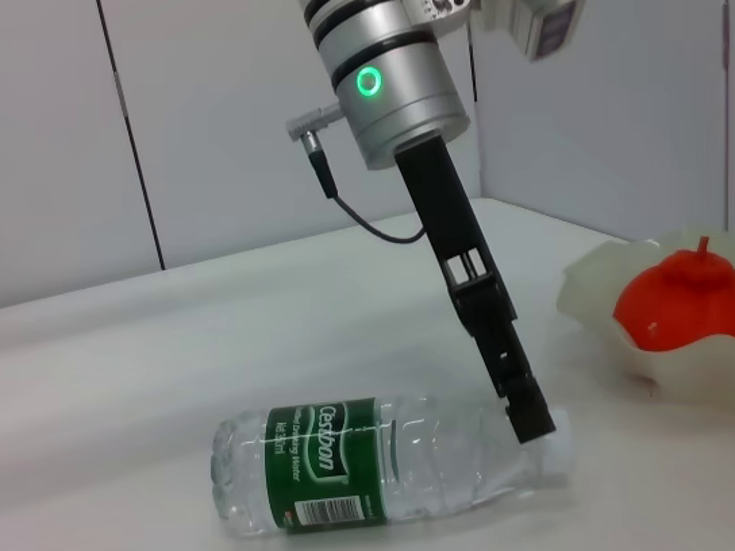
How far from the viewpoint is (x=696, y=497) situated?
401 millimetres

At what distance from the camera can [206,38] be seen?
0.881m

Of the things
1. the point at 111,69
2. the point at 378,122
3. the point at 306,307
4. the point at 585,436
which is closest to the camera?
the point at 378,122

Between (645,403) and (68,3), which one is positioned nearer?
(645,403)

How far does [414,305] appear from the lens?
706 millimetres

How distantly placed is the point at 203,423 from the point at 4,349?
28.8 centimetres

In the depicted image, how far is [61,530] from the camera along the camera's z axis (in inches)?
18.03

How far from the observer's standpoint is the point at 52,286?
898mm

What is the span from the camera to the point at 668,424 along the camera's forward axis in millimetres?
468

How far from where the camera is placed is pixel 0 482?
518mm

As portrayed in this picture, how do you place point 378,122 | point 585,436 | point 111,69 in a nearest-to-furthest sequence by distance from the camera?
point 378,122
point 585,436
point 111,69

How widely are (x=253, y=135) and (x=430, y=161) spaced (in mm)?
599

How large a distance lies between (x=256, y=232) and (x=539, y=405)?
64.0 centimetres

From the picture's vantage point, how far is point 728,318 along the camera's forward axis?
1.608 feet

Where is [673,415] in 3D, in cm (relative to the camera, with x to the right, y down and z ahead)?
(17.9, 8.2, 47.7)

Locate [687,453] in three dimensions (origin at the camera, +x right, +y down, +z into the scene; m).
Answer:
(0.172, 0.096, 0.439)

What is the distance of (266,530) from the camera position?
1.341 ft

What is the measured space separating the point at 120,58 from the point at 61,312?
0.267m

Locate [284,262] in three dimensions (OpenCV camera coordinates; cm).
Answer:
(-8.9, -1.4, 88.1)

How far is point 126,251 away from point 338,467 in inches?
23.40

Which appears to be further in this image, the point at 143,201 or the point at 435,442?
the point at 143,201

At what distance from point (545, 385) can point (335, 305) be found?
0.817ft

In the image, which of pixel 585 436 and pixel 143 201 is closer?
pixel 585 436
